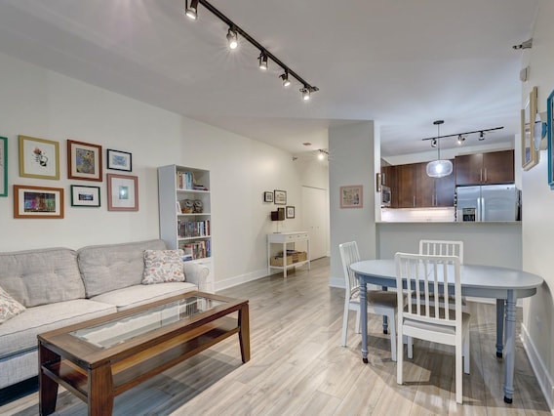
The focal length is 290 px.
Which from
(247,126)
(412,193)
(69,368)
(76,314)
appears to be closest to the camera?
(69,368)

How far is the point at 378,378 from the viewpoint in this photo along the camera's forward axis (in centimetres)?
216

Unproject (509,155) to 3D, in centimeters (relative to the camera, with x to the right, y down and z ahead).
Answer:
(430, -96, 546)

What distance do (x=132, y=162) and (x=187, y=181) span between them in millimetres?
698

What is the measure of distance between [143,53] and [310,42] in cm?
142

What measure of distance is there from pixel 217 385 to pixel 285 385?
1.59ft

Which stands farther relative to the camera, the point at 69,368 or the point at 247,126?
the point at 247,126

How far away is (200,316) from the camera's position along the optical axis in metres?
2.14

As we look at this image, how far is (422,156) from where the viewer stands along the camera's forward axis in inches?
260

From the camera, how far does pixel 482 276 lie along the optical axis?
2.20 metres

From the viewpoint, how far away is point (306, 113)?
13.3ft

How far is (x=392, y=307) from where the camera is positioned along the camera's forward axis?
2400 mm

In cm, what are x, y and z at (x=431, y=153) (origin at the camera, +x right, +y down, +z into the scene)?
(342, -120, 651)

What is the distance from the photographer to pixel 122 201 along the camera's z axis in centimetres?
339

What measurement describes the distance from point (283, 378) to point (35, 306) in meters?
2.11

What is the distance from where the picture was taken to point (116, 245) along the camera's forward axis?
3.17m

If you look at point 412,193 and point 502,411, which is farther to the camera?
point 412,193

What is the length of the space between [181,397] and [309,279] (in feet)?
11.8

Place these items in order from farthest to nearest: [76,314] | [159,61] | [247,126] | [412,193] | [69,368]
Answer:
[412,193] > [247,126] > [159,61] > [76,314] > [69,368]

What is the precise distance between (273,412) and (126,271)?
83.2 inches

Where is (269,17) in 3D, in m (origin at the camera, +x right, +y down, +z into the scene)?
(-0.05, -1.34, 2.05)

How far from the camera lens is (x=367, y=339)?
8.57 feet

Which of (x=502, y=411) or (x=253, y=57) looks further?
(x=253, y=57)
